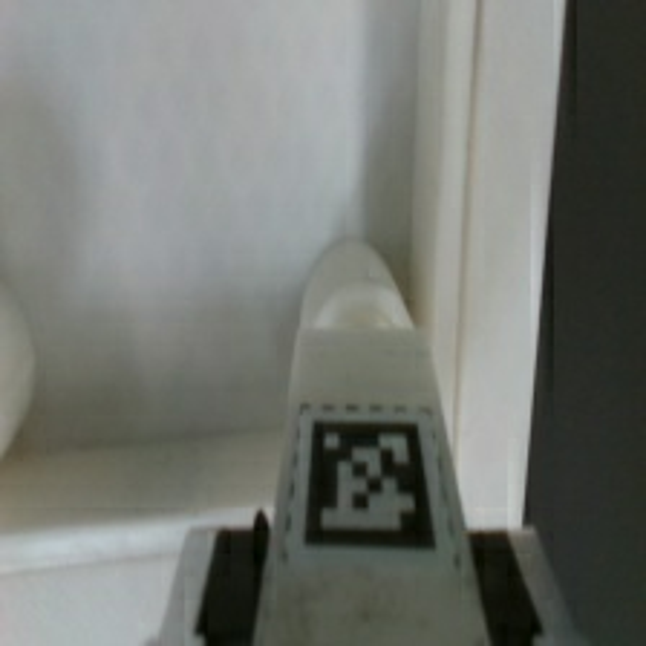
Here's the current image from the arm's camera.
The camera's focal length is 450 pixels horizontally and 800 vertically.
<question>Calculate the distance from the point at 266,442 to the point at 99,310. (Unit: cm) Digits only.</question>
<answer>5.5</answer>
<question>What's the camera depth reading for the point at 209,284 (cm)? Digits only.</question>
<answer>13.9</answer>
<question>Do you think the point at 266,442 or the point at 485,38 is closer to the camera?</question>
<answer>point at 485,38</answer>
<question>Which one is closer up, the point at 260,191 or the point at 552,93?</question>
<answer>point at 552,93</answer>
